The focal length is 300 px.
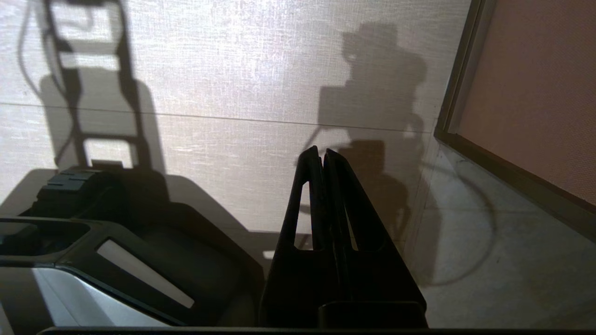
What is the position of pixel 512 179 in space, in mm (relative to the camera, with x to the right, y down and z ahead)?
(213, 13, 299)

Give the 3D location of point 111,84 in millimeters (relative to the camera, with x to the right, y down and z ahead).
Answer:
(-274, -120, 437)

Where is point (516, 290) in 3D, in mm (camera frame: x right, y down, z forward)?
(426, 243, 585)

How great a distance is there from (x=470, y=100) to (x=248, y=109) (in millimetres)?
303

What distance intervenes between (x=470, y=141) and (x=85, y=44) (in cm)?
53.6

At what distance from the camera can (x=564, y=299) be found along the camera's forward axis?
1.967ft

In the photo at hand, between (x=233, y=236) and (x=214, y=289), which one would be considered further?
(x=233, y=236)

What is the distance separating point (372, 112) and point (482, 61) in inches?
5.89

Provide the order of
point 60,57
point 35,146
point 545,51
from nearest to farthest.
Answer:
1. point 545,51
2. point 60,57
3. point 35,146

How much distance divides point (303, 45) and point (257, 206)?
0.866ft

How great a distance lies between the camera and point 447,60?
0.418m

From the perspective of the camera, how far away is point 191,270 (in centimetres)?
39.0

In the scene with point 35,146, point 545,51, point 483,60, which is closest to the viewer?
point 545,51

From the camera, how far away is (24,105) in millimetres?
449

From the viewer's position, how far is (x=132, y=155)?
47.8 centimetres

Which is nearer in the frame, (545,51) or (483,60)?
(545,51)

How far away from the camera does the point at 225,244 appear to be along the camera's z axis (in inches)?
21.15

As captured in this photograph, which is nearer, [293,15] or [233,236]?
[293,15]

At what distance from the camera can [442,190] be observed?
0.491 m

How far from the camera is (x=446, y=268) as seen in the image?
1.812 feet

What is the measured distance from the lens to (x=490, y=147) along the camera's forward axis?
34.4 cm

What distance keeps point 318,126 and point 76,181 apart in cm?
34.3

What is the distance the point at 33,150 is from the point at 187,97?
27.1 cm
